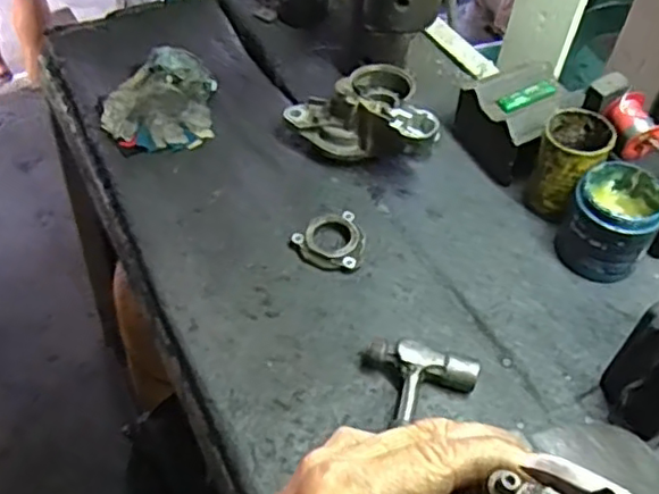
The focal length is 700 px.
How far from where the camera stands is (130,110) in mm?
919

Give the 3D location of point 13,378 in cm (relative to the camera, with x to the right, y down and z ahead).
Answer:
(-75.0, 31.1, 165.3)

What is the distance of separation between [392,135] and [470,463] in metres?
0.606

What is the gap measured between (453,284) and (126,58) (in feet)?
2.016

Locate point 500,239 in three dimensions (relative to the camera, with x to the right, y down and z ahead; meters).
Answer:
(0.198, -0.010, 0.813)

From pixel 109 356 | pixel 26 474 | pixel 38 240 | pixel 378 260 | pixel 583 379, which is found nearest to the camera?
pixel 583 379

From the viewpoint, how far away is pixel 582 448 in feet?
1.247

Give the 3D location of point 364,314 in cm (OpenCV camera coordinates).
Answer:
(3.7, 7.1, 74.8)

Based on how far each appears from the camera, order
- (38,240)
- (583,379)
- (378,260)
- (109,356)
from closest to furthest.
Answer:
(583,379)
(378,260)
(109,356)
(38,240)

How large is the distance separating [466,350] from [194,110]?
1.608 feet

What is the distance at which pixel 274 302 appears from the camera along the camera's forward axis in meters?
0.750

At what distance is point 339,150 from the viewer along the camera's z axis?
84.9 cm

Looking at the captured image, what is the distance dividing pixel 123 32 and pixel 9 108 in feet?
5.545

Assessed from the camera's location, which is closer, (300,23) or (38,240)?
(300,23)

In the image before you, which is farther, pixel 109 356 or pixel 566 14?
pixel 109 356

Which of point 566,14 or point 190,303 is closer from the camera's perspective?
point 190,303

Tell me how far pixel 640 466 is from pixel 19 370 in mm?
1583

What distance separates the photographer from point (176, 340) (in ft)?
2.364

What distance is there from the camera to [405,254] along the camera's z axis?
0.802 meters

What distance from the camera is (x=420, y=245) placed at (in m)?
0.810

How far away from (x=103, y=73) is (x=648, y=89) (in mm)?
961

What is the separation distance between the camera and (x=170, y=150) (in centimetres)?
89.8

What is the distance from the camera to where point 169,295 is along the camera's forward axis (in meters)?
0.748
